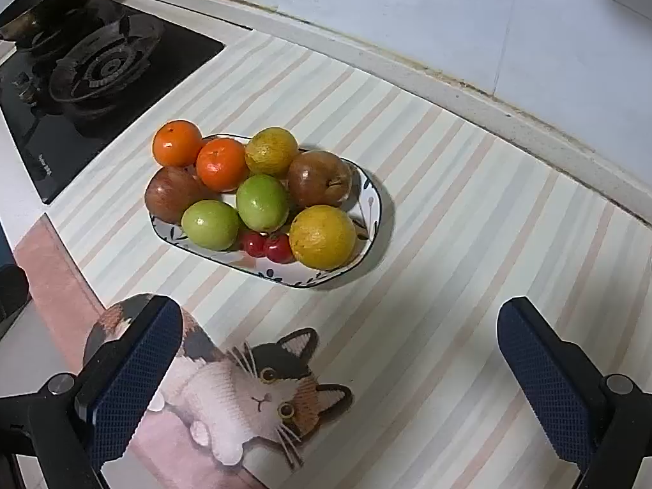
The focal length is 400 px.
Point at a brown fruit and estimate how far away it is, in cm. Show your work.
Position in the image: (317, 177)
Opposite edges: (287, 180), (352, 176)
Apparent span = sqrt((352 - 287)^2 + (180 - 176)^2) = 65 px
Physical span: about 6.6 cm
Depth = focal length * physical span / apparent span = 400 * 6.6 / 65 = 40.6 cm
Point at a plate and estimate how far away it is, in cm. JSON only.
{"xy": [364, 208], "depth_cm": 41.8}
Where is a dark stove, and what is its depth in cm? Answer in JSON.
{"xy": [73, 87], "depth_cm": 59.6}
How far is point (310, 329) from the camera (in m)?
0.37
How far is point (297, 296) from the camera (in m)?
0.39
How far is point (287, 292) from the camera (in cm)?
39.2
